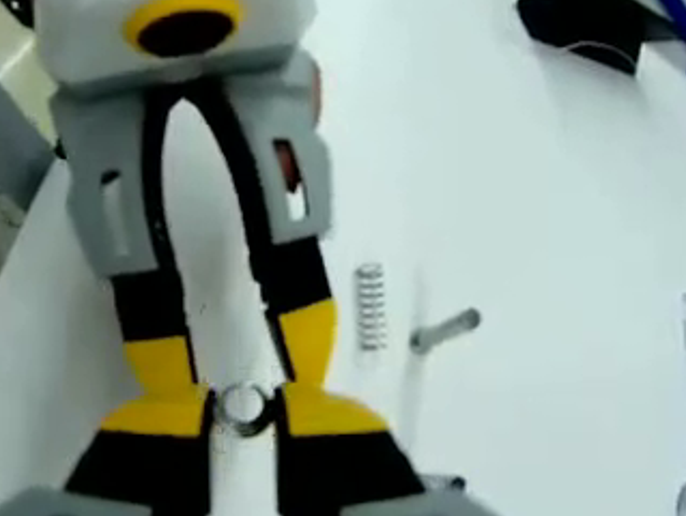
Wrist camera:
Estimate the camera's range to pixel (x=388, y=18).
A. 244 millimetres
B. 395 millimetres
B
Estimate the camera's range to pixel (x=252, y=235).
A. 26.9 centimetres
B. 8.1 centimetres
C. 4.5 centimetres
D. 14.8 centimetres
D
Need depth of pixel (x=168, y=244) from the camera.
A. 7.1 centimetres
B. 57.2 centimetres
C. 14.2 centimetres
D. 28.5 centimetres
C
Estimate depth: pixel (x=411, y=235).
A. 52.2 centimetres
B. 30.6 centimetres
B
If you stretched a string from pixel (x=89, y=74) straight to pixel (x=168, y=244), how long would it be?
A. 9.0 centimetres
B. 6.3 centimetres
B
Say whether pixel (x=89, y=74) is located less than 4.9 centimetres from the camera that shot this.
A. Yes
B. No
B
